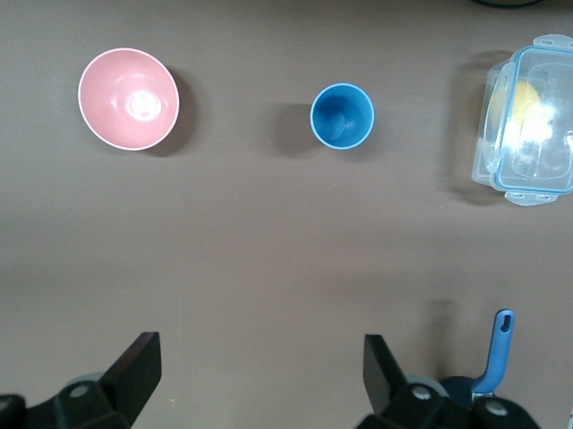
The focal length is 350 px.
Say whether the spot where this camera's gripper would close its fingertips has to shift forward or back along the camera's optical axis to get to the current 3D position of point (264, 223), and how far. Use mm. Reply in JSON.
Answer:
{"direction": "forward", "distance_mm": 405}

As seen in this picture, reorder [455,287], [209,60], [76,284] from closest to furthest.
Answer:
[209,60] < [76,284] < [455,287]

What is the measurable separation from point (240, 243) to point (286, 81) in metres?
0.267

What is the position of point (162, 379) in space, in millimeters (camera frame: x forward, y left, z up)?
(604, 222, -288)

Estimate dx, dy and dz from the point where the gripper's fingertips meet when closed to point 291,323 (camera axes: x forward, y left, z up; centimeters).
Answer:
(43.8, -1.5, -12.8)

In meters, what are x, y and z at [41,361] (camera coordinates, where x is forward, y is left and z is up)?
(0.586, 0.422, -0.249)

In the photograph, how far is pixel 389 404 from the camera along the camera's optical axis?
0.102 metres

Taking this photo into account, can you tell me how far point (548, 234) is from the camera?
604 millimetres

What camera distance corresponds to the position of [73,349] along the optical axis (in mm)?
586

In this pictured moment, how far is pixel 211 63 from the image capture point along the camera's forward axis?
524 mm

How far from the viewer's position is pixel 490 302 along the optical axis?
0.619m

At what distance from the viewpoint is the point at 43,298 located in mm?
568

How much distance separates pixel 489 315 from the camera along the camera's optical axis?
623 millimetres

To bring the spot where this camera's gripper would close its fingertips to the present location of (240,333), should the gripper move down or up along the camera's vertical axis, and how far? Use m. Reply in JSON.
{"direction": "down", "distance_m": 0.145}

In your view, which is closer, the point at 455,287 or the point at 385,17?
the point at 385,17

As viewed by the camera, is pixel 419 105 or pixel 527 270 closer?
pixel 419 105

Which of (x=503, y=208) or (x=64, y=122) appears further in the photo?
(x=503, y=208)

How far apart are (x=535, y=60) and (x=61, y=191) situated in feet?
2.402

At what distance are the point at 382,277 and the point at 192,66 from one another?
460mm

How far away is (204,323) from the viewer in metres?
0.592

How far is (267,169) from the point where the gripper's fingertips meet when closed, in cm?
41.5

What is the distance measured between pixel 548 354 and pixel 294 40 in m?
0.723

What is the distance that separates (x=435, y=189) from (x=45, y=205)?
63.3 cm

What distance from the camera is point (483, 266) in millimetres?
607

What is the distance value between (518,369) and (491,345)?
18.4 cm

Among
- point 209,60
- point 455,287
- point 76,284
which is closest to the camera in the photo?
point 209,60

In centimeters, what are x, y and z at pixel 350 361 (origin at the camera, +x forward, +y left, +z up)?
(62.1, -11.1, -26.3)
